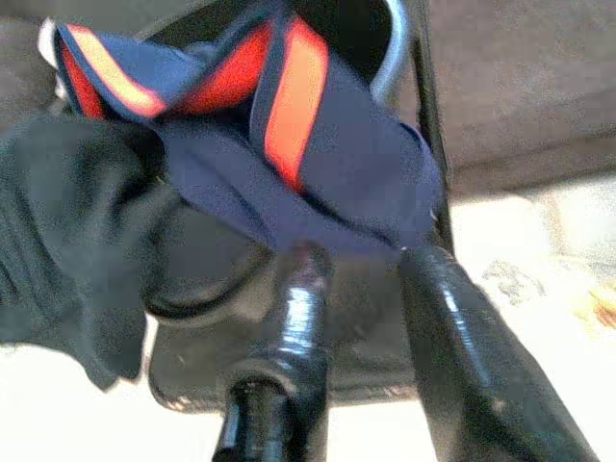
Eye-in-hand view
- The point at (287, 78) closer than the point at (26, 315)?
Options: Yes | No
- Yes
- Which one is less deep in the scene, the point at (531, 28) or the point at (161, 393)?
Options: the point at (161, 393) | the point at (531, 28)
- the point at (161, 393)
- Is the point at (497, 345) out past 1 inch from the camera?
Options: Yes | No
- Yes
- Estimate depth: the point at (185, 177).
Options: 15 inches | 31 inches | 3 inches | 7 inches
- 7 inches
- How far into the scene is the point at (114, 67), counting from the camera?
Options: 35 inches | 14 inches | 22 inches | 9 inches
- 9 inches
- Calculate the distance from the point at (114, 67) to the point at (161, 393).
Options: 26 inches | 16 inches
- 16 inches
